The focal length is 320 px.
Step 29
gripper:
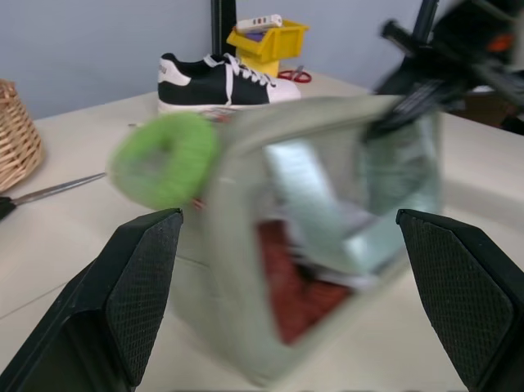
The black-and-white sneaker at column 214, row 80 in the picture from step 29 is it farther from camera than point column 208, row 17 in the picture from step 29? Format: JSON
{"estimate": false}
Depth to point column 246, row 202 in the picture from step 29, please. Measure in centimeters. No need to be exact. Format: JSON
{"estimate_cm": 16}
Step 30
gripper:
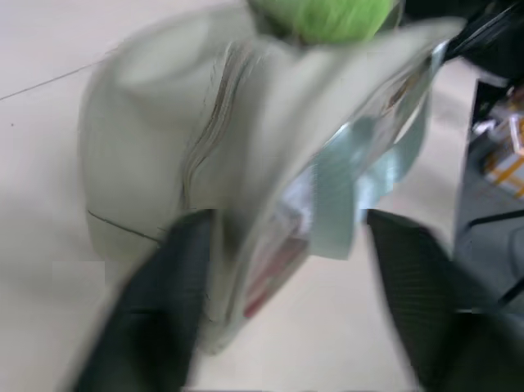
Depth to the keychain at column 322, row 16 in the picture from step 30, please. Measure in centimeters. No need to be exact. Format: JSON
{"estimate_cm": 11}
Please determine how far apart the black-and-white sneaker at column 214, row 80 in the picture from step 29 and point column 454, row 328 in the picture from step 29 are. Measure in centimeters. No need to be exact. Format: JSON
{"estimate_cm": 53}
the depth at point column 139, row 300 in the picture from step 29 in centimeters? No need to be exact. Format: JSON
{"estimate_cm": 7}
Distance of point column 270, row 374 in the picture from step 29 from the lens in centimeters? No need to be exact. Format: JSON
{"estimate_cm": 20}
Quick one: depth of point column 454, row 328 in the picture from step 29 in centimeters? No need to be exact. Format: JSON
{"estimate_cm": 7}
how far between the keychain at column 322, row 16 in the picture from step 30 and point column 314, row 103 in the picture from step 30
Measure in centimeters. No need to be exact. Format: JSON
{"estimate_cm": 4}
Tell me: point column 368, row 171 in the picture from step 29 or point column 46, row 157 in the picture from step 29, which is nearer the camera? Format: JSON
{"estimate": "point column 368, row 171 in the picture from step 29"}
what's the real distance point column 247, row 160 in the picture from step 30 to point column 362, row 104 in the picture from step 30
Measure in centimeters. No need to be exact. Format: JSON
{"estimate_cm": 4}
